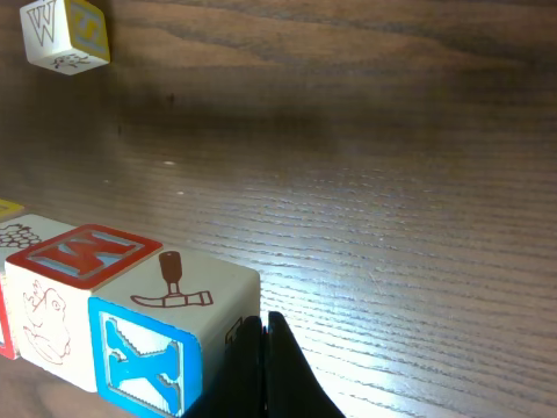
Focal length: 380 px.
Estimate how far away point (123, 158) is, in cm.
21.7
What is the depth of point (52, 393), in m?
0.253
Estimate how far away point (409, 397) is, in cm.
17.5
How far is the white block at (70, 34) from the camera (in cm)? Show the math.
Physical size ≈ 4.0 cm
Endpoints: (25, 41), (104, 29)
Size in pixels = √((104 − 25)² + (41 − 29)²) = 80 px
Depth = focal length × physical size ÷ size in pixels = 380 × 4.0 ÷ 80 = 19.0 cm
